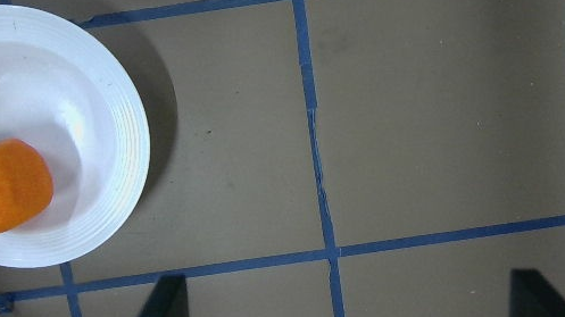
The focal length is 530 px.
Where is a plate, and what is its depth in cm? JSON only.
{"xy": [24, 75], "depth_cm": 45.3}
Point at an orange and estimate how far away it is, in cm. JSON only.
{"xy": [1, 183], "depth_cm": 41.4}
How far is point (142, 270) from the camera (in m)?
0.497
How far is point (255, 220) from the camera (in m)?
0.489
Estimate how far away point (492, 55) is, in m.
0.466
